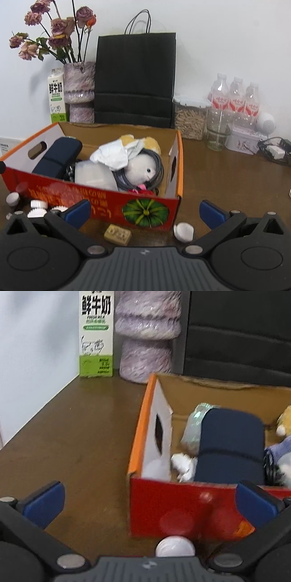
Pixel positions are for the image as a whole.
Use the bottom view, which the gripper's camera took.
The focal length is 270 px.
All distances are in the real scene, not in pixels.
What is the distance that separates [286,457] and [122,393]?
32.1 centimetres

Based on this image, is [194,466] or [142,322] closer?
[194,466]

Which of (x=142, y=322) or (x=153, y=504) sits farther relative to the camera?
(x=142, y=322)

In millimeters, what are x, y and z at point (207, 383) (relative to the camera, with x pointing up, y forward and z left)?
(76, 373, -89)

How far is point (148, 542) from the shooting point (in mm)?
217

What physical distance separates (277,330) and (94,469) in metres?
0.412

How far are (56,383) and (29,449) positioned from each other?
416 millimetres

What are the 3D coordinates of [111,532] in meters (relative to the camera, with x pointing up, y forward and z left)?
(-0.085, 0.225, 0.030)

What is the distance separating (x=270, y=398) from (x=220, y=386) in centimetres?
8.2

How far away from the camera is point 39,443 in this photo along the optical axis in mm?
337

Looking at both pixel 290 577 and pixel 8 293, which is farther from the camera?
pixel 8 293

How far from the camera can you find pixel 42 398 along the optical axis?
0.728 meters

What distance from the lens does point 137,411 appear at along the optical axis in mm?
430

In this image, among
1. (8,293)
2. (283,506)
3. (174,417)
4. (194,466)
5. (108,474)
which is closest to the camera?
(283,506)

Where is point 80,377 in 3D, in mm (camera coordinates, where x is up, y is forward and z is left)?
(126, 557, 142)

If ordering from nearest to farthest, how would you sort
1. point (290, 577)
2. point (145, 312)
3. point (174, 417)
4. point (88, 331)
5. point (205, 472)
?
point (290, 577) < point (205, 472) < point (174, 417) < point (145, 312) < point (88, 331)

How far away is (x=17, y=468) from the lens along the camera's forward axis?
0.290 metres

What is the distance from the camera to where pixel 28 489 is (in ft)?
0.859

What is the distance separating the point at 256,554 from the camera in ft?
0.205

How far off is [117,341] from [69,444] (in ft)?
0.981

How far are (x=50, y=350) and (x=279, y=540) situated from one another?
0.697 m

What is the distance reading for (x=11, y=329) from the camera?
2.076 ft

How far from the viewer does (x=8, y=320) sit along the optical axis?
0.620m
